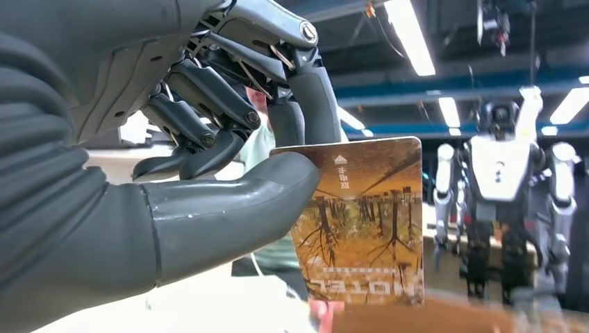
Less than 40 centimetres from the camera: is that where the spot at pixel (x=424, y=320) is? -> yes
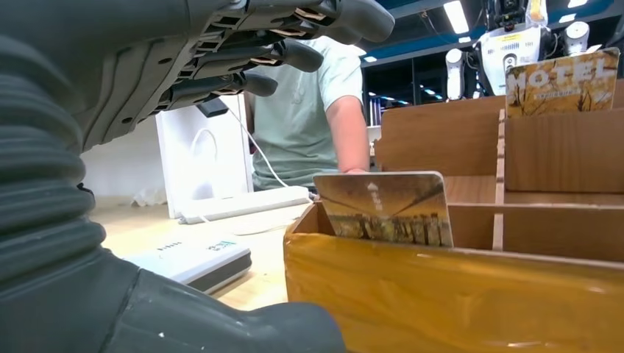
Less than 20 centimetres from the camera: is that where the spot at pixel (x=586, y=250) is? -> yes
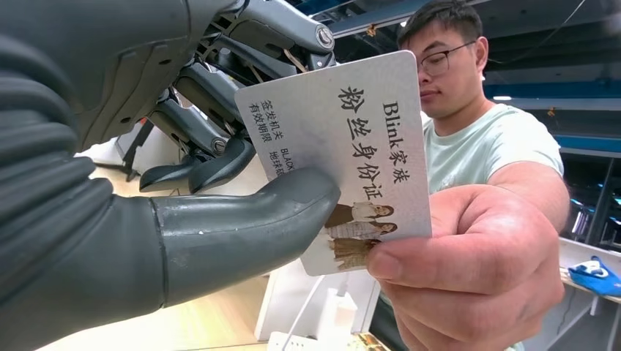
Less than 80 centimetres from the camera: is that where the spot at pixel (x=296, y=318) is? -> yes
